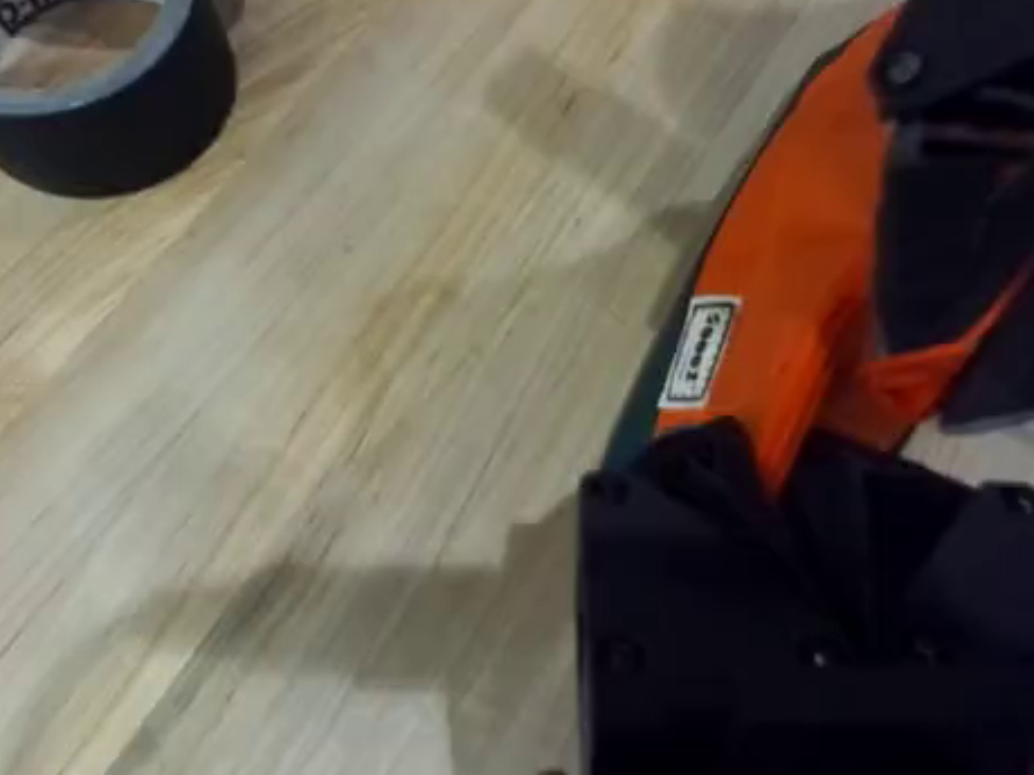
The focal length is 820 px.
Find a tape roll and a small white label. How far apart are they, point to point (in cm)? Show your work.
Tape roll: pixel (91, 138), depth ≈ 25.3 cm
Small white label: pixel (715, 306), depth ≈ 20.9 cm
Difference across the image ≈ 19.4 cm
Depth difference = 25.3 − 20.9 = 4.4 cm
Total distance = √(difference across the image² + depth difference²) = √(19.4² + 4.4²) = 19.9 cm
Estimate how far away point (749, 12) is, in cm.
33.5
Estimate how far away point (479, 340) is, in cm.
28.2
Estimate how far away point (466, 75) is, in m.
0.313
